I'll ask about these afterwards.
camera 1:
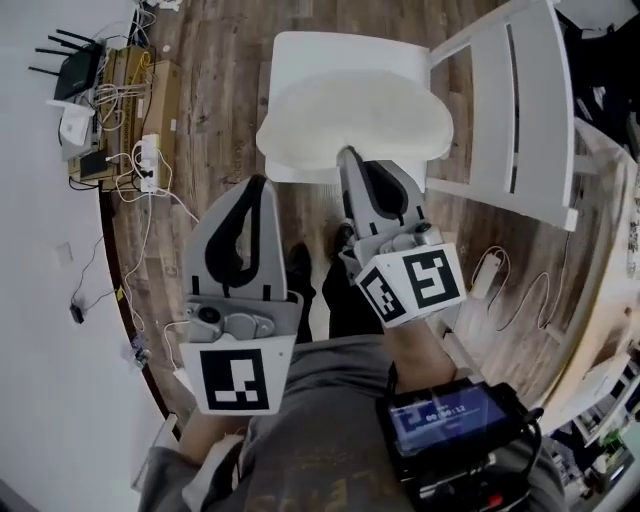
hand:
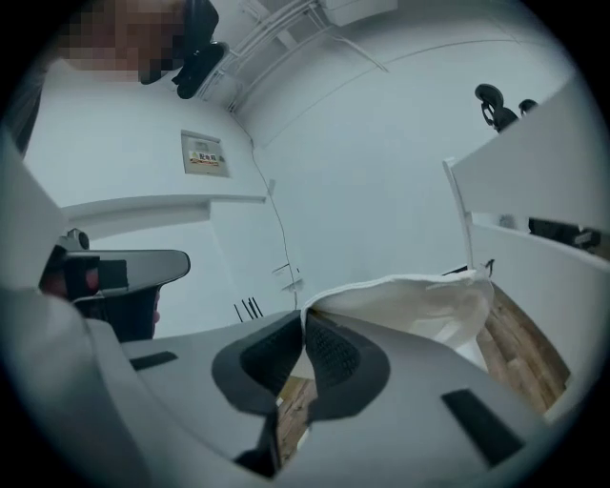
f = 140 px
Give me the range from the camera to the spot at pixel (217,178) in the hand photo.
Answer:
1.04 metres
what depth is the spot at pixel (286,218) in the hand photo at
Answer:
1.54 metres
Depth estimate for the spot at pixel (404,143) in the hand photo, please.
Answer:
0.86 metres
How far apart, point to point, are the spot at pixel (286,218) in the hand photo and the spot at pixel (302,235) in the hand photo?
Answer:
0.26 metres
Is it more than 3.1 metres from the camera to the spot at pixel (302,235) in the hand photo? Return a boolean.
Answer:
False
